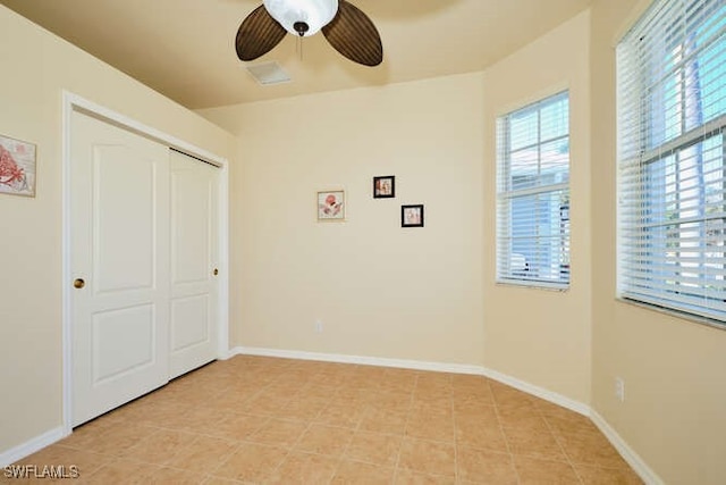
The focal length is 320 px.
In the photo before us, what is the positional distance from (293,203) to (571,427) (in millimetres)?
2916

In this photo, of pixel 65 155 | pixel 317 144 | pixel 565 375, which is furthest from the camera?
pixel 317 144

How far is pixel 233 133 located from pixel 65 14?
1.53m

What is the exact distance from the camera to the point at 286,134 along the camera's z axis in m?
3.38

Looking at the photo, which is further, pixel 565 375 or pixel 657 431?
pixel 565 375

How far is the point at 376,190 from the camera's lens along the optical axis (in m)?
3.13

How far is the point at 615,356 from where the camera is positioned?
6.16ft

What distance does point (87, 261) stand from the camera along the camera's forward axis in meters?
2.08

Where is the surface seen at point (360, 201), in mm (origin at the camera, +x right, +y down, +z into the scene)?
(-28, -408, 3172)

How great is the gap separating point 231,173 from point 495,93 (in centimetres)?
269

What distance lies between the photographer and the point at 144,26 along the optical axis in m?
2.30

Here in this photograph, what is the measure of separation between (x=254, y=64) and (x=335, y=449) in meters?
2.98

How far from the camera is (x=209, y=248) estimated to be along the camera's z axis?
3160 mm

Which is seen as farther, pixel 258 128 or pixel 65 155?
pixel 258 128

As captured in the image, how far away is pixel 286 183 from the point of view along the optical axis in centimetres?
338

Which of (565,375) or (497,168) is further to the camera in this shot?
(497,168)

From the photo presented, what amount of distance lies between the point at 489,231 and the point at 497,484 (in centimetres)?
186

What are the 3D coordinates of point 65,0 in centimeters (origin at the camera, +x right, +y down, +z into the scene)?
(-191, -155, 204)

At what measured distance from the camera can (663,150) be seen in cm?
157

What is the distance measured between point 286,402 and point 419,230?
6.02ft

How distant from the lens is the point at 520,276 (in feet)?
8.64

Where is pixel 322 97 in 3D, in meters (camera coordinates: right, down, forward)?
(-0.42, -1.50, 3.28)

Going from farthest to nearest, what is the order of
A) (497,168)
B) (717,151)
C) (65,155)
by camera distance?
(497,168), (65,155), (717,151)
